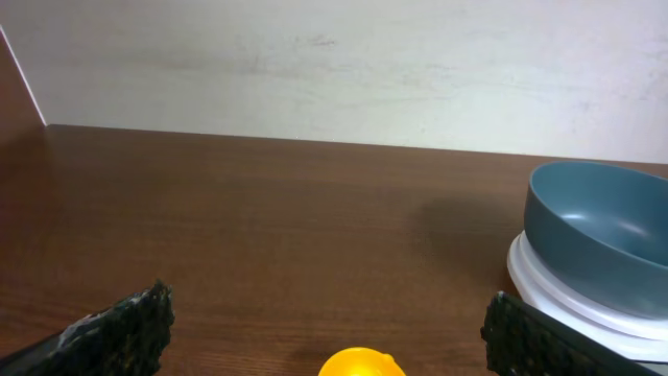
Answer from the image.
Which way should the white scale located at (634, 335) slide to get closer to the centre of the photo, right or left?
left
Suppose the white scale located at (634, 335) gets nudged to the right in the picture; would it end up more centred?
no
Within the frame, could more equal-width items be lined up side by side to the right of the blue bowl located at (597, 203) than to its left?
no
